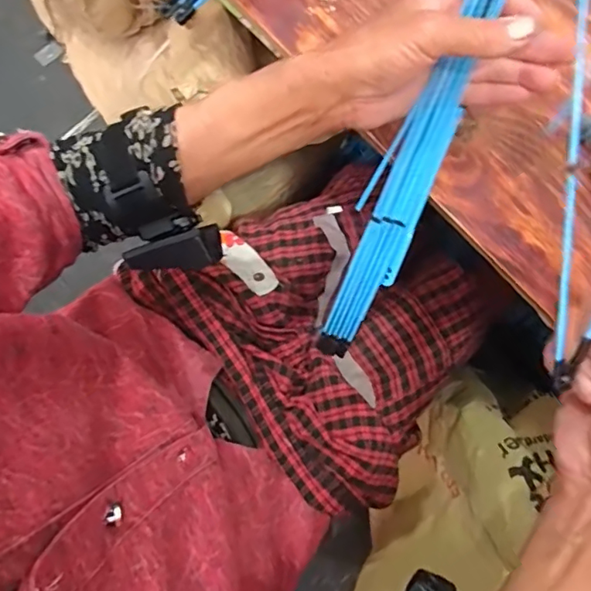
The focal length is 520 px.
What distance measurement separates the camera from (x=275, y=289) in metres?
0.58

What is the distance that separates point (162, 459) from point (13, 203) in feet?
0.58

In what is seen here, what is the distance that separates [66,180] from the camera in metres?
0.34

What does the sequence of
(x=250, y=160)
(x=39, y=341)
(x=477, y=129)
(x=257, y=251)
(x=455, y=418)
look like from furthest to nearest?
(x=455, y=418) > (x=257, y=251) > (x=477, y=129) > (x=250, y=160) > (x=39, y=341)

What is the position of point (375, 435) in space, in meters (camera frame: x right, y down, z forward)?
(0.080, 0.137, 0.534)

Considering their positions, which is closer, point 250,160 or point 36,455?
point 36,455

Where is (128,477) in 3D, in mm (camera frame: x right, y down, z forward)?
(-92, 99, 304)

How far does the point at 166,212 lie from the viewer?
36.9cm

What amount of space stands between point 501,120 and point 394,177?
0.11 m

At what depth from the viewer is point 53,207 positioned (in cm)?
33.2

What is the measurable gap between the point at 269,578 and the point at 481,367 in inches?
26.86

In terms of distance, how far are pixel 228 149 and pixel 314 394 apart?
1.006 feet

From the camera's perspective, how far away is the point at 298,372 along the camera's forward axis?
0.57m

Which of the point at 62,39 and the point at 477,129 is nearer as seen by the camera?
the point at 477,129

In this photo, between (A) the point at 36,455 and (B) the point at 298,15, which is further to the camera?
(B) the point at 298,15

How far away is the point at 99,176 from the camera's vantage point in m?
0.34

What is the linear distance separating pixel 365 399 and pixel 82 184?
34.8 cm

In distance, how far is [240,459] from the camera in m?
0.47

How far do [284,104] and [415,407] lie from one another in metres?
0.39

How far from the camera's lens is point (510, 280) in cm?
38.0

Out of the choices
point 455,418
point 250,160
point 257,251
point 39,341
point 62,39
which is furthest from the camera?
point 62,39

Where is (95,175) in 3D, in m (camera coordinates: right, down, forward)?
(-0.133, -0.080, 0.343)

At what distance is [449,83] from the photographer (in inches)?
12.91
